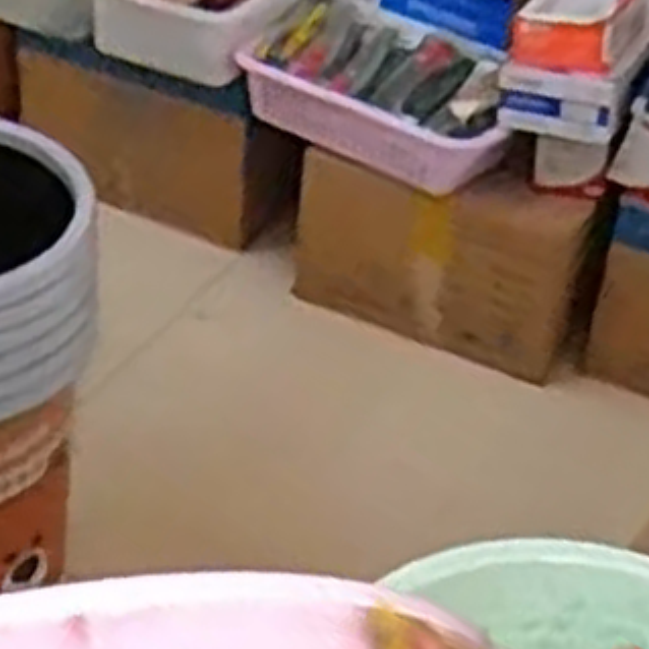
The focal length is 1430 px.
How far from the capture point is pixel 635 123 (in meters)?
1.396

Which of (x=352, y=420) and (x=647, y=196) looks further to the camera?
(x=352, y=420)

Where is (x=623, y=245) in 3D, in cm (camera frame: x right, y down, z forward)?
(30.2, -8.0, 145.8)

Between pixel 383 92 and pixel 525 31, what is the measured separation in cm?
17.3

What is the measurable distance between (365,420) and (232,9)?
465 millimetres

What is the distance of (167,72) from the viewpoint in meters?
1.536

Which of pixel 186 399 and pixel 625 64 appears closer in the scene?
pixel 625 64

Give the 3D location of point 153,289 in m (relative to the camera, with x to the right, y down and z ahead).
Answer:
(-0.183, -0.037, 1.539)

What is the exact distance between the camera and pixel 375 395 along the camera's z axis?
5.175 feet

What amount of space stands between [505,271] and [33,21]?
61.9cm

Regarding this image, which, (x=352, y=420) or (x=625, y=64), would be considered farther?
(x=352, y=420)

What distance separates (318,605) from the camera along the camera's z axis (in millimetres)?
339

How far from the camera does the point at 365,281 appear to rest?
159.3 cm

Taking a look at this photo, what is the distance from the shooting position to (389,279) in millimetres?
1580

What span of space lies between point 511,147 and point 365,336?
0.279 m

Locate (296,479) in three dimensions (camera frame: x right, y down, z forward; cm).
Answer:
(-3.1, 16.6, 152.8)

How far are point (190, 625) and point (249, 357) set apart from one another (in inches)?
48.94

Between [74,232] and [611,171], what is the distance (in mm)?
623

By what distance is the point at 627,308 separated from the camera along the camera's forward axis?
148.1 centimetres

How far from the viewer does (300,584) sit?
338 millimetres

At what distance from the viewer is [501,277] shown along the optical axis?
1522 millimetres
